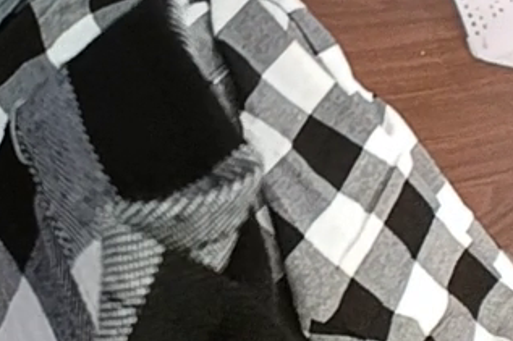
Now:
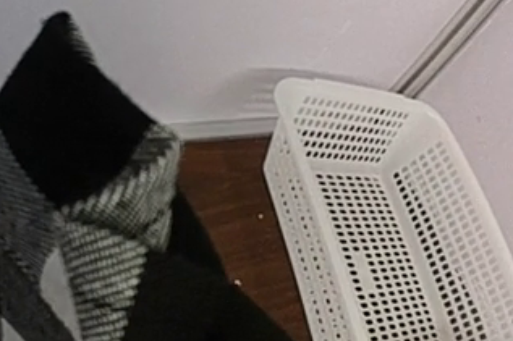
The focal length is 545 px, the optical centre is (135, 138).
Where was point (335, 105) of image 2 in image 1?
out of view
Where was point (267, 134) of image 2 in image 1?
out of view
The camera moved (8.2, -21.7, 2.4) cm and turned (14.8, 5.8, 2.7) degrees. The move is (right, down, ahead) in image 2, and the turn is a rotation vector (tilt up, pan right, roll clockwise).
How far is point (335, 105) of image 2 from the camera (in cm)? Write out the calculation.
In image 1: out of view, so can't triangulate
Depth by eye ≈ 56.5 cm
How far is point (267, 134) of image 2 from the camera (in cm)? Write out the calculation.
In image 1: out of view, so can't triangulate
Depth by eye ≈ 62.9 cm
